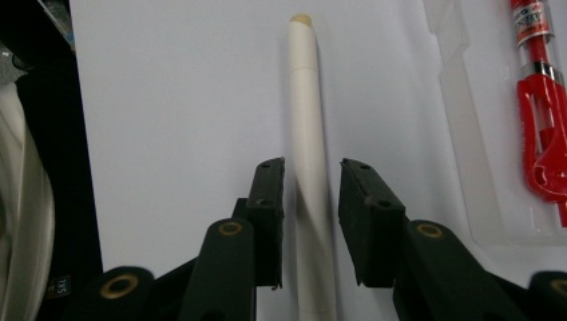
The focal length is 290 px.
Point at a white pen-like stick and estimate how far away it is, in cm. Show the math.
Pixel: (309, 154)
Endpoints: (293, 168), (326, 166)
Span in the image = √((326 - 293)² + (168 - 166)²) = 33 px
True span ≈ 1.3 cm
Depth = focal length · true span / span in the image = 290 · 1.3 / 33 = 11.4 cm
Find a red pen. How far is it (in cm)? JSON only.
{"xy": [546, 126], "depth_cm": 11.1}
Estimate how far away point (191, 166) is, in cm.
12.5
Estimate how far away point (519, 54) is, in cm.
12.4
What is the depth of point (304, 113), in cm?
11.8
